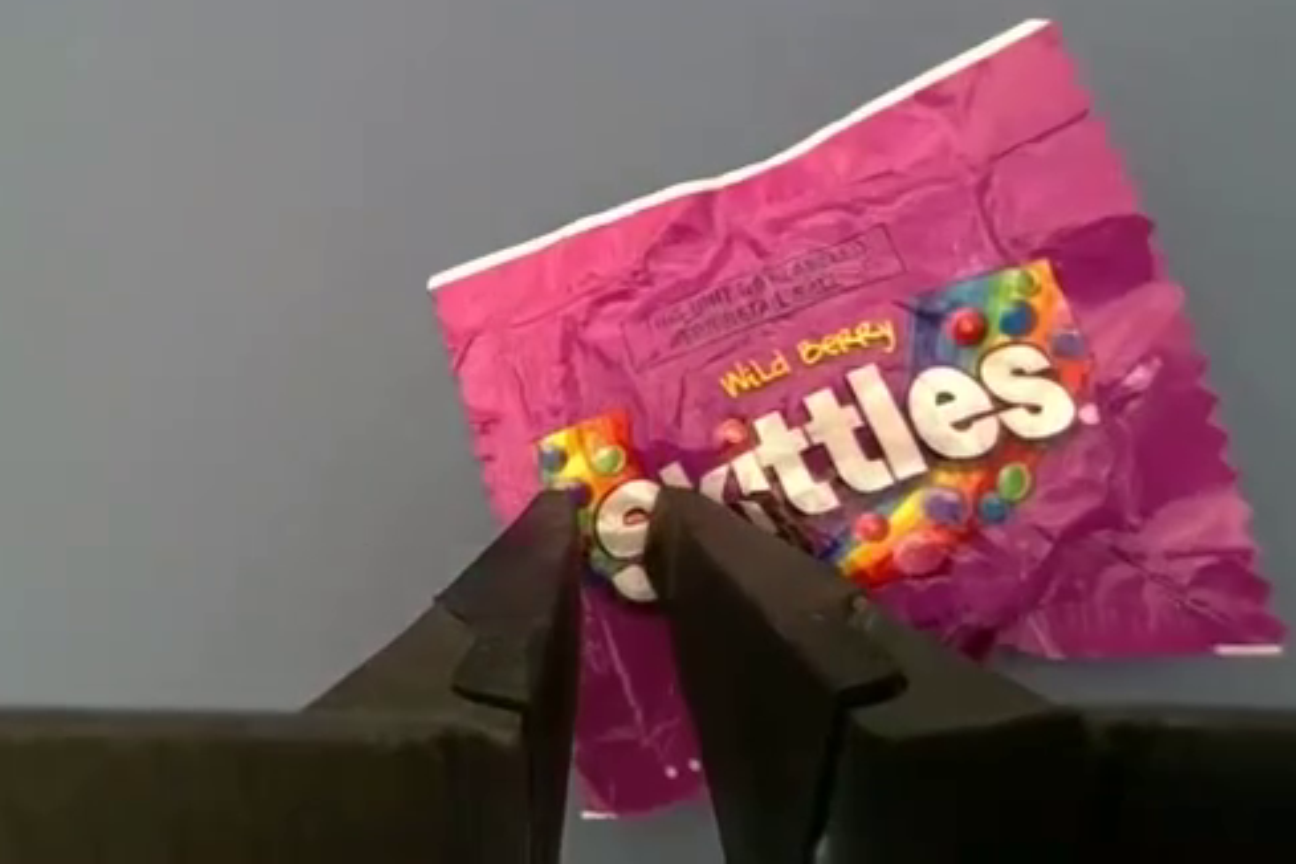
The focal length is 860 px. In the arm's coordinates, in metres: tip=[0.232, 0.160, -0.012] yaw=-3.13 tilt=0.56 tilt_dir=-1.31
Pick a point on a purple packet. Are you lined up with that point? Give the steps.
Purple packet: pixel (854, 483)
Going straight down, the gripper lands at: (619, 545)
Error right in the image ≈ 0.028 m
Error up in the image ≈ 0.007 m
Image right, in the arm's axes = (cos(yaw), sin(yaw)) = (cos(-3.13), sin(-3.13)) = (-1.000, -0.012)
Image up, in the arm's axes = (-sin(yaw), cos(yaw)) = (0.012, -1.000)
Move = error right * image right + error up * image up = 0.028 * (-1.000, -0.012) + 0.007 * (0.012, -1.000) = (-0.028, -0.007) m
Target = tip + move = (0.232, 0.160) + (-0.028, -0.007) = (0.204, 0.153) m
Length of the move = sqrt((-0.028)^2 + (-0.007)^2) = 0.029 m
Lined up (within 0.02 m)? 0.029 >= 0.02, so no
